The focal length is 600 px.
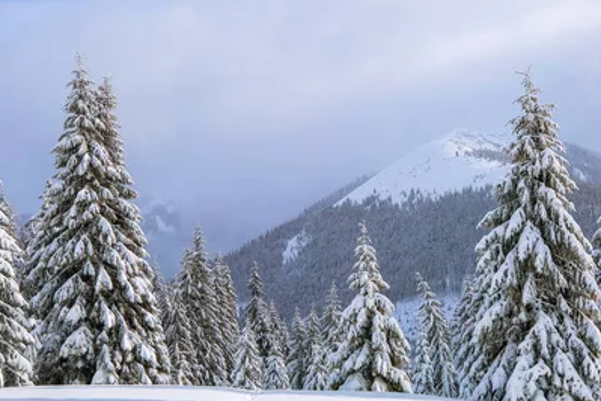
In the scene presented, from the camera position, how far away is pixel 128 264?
25.9m

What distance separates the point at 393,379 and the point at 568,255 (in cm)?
1539

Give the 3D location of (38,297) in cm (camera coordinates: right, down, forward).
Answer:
(-1115, 418, 2623)

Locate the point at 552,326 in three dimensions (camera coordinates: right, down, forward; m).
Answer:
(7.09, 3.54, 16.29)

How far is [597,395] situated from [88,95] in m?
22.9

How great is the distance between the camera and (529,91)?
60.4 feet

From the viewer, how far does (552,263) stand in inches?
656

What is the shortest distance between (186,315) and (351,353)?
55.3 ft

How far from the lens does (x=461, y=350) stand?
1602 inches

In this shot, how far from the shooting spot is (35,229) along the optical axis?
39602mm

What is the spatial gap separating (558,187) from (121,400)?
14678 millimetres

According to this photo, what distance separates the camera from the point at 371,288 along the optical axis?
31.2 metres

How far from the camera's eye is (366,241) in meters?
33.1

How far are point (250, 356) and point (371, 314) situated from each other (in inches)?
798

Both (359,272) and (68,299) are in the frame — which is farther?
(359,272)

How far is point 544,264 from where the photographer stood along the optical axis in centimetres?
1662

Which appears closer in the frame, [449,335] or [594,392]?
[594,392]

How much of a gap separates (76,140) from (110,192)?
2.54m

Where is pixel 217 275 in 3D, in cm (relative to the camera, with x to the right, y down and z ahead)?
(-770, 701, 5639)

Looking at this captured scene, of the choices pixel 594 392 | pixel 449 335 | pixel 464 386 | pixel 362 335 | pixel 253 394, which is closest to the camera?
pixel 594 392

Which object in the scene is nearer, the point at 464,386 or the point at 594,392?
the point at 594,392

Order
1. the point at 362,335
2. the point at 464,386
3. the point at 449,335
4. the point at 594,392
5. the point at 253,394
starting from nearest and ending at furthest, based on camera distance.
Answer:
the point at 594,392 → the point at 253,394 → the point at 362,335 → the point at 464,386 → the point at 449,335

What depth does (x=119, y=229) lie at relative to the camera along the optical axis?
1050 inches
